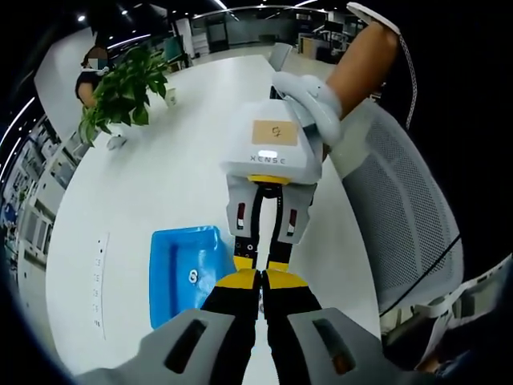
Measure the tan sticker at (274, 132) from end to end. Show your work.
Actual size ~ 2.5 cm
Edge pixels: (253, 132), (297, 133)
Apparent size = sqrt((297 - 253)**2 + (133 - 132)**2) = 44 px
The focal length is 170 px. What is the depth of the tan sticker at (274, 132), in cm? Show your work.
Depth = focal length * actual size / apparent size = 170 * 2.5 / 44 = 9.7 cm
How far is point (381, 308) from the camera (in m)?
0.18
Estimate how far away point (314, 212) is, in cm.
29.9
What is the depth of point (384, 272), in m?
0.23
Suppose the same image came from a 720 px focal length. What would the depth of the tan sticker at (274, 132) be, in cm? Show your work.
Depth = focal length * actual size / apparent size = 720 * 2.5 / 44 = 40.9 cm
